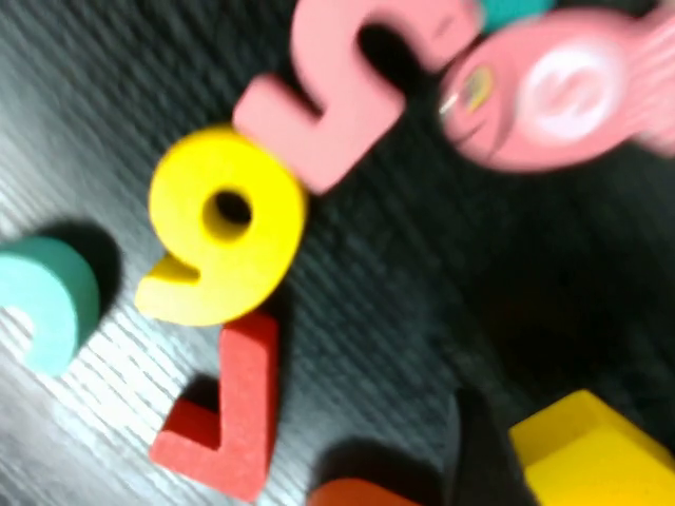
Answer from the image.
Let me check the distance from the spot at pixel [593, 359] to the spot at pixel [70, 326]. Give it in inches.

4.2 in

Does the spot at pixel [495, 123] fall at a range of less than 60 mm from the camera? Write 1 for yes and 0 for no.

0

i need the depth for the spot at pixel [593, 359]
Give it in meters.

0.136 m

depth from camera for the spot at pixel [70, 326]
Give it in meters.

0.126 m

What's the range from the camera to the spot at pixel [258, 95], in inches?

4.2 in

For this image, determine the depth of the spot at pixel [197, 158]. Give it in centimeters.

11.2 cm

